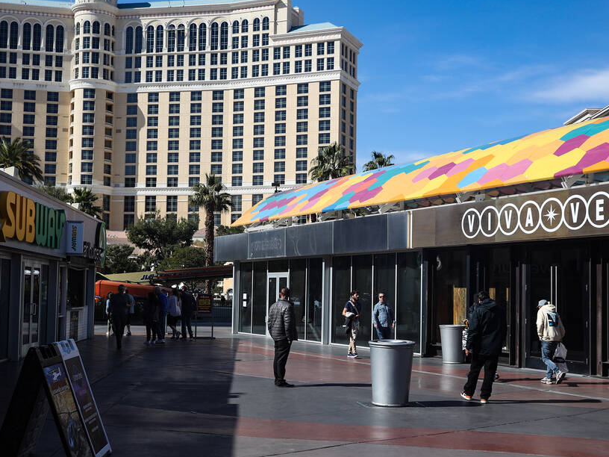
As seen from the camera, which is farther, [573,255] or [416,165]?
[416,165]

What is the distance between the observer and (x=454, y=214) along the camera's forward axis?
19.4 meters

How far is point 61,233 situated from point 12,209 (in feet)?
17.3

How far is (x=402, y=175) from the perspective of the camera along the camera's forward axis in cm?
2358

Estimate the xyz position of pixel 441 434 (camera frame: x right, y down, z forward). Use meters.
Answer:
(1.69, 2.55, 8.93)

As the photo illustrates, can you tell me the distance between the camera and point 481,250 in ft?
63.4

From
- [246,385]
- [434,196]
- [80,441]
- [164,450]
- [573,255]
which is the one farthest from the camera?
[434,196]

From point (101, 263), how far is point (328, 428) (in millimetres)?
20109

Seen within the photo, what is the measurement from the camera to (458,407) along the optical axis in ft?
37.0

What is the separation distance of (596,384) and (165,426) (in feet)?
31.5

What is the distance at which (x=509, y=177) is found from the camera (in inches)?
712

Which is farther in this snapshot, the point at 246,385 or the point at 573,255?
the point at 573,255

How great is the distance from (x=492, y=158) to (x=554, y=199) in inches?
147

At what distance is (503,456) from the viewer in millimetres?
7643

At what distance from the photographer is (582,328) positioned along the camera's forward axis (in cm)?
1645

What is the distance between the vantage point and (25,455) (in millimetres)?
6571

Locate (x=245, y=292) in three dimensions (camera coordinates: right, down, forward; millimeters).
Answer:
(-2580, 2773, 31006)

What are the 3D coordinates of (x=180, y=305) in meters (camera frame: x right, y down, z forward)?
(-4.77, 2.94, 27.28)

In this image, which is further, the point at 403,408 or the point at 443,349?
the point at 443,349

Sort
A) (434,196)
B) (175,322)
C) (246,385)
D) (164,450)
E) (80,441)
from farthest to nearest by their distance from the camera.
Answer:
(175,322) > (434,196) > (246,385) > (164,450) > (80,441)

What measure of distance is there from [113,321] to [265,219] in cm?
920

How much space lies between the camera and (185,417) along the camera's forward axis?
9.67m

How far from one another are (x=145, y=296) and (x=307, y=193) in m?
14.4
